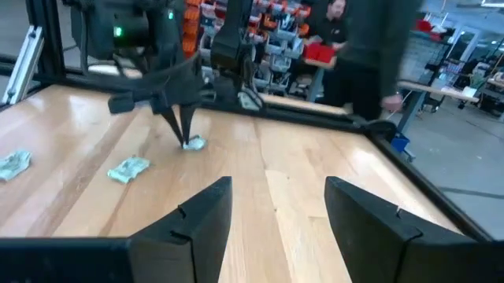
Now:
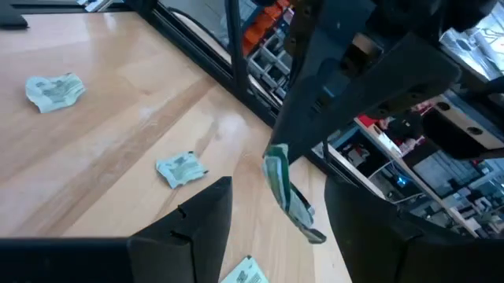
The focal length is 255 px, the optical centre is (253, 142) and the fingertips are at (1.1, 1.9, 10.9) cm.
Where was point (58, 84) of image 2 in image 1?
[11, 159]
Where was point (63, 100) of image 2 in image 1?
[19, 166]
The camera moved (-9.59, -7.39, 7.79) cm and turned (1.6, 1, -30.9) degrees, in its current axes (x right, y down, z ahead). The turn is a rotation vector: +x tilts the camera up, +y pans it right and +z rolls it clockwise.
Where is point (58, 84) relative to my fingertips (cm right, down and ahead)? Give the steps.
Same point in image 1: (11, 159)
Lens distortion: small
With the camera's turn undone = (11, 159) rotated by (-1.6, -1, 30.9) degrees = (28, 37)
Disparity in y = 37 - 84 = -47 px
Pixels from centre = 37 - 142 = -105 px
Depth = (focal length * move down - pixels from centre * move ahead) / disparity = (255 * (-7.39) - (-105) * 7.79) / (-47) = (-1884.45 - (-817.95)) / (-47) = -1066.5 / (-47) = 22.7 cm
Right of the camera ≈ -17.6 cm
Down from the camera ≈ -5.3 cm
From the fingertips = (right, down, depth) - fingertips = (-17.6, -5.3, 22.7) - (1.1, 1.9, 10.9) = (-18.7, -7.2, 11.8) cm
Between the fingers? no
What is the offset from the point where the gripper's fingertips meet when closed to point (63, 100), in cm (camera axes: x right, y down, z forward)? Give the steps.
Same point in image 1: (19, 166)
Lens distortion: small
With the camera's turn undone = (19, 166) rotated by (-1.6, -1, 30.9) degrees = (31, 47)
Disparity in y = 47 - 100 = -53 px
Pixels from centre = 47 - 142 = -95 px
Depth = (focal length * move down - pixels from centre * move ahead) / disparity = (255 * (-7.39) - (-95) * 7.79) / (-53) = (-1884.45 - (-740.05)) / (-53) = -1144.4 / (-53) = 21.6 cm
Right of the camera ≈ -16.3 cm
Down from the camera ≈ -3.6 cm
From the fingertips = (right, down, depth) - fingertips = (-16.3, -3.6, 21.6) - (1.1, 1.9, 10.9) = (-17.4, -5.5, 10.7) cm
Between the fingers? no
